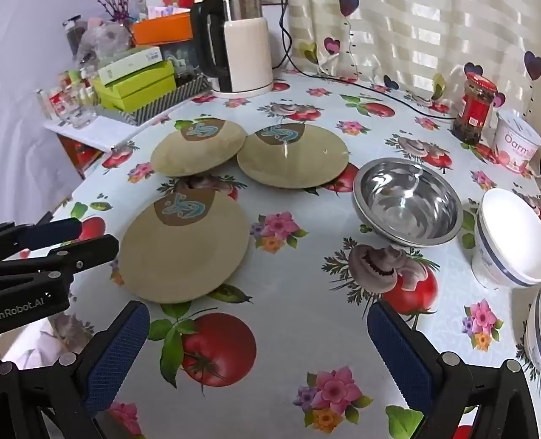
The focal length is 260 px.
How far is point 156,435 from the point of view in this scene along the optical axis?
5.65 inches

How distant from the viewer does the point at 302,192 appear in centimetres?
31.2

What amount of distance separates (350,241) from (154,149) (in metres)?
0.323

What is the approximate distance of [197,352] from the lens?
19.6 centimetres

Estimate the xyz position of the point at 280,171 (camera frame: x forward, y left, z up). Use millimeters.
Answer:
(335, -14, 63)

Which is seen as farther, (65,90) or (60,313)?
(65,90)

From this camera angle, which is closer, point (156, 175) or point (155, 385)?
point (155, 385)

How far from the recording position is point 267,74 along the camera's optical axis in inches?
20.33

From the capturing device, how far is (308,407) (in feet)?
0.530

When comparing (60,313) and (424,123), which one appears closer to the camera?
(60,313)

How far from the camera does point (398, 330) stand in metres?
0.079

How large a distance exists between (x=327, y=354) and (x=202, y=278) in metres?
0.132

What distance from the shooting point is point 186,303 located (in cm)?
22.8

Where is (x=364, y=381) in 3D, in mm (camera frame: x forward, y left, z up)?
(170, -78, -129)

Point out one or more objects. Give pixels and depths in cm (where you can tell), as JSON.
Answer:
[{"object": "red-lidded jar", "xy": [474, 109]}, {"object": "white bowl", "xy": [512, 236]}, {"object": "steel bowl", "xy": [410, 206], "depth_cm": 27.9}, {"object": "white tub", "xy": [518, 143]}]

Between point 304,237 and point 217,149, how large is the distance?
0.196m

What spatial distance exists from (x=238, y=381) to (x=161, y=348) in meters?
0.076

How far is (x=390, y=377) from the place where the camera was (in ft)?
0.555
